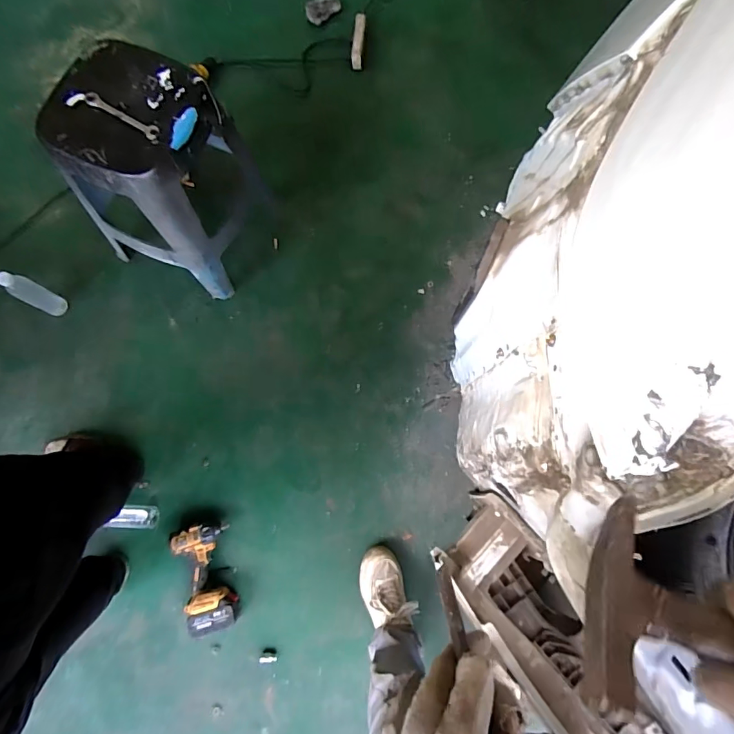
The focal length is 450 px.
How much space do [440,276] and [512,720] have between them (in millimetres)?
1154

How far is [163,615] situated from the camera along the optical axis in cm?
114.0

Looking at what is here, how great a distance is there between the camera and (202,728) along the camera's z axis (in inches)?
43.45

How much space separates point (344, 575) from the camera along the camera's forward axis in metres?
1.17

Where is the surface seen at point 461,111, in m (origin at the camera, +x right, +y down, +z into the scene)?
(0.299, -0.808, 1.424)

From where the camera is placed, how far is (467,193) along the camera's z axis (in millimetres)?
1401

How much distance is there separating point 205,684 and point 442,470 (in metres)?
0.79

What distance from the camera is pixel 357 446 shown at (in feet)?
3.97

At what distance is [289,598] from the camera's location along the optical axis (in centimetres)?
113.1

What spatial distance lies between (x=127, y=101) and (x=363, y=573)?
1179 mm

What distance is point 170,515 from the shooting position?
1.17 meters

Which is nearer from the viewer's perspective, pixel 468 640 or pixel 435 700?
pixel 435 700

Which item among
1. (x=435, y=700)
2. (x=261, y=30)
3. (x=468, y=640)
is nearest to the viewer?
(x=435, y=700)

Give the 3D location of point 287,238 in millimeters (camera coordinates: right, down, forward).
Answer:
(-228, -369, 1296)

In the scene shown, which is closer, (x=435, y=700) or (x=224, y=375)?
(x=435, y=700)

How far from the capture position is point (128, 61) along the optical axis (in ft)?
3.05

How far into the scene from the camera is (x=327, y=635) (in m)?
1.14

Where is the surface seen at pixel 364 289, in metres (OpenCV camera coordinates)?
(-0.007, -0.227, 1.312)

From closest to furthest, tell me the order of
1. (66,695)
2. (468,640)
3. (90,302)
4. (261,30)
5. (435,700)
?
(435,700) < (468,640) < (66,695) < (90,302) < (261,30)

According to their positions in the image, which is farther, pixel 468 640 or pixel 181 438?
pixel 181 438

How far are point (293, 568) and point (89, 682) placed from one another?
0.55 m

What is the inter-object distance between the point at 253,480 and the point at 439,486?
0.49m
